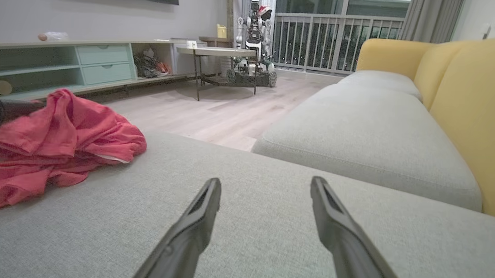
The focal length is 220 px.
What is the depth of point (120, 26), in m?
2.164
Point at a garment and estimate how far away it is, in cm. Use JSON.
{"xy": [45, 149], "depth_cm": 28.1}
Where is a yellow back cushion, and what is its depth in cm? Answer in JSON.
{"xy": [492, 104], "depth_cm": 58.4}
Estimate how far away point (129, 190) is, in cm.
30.8
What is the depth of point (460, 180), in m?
0.479
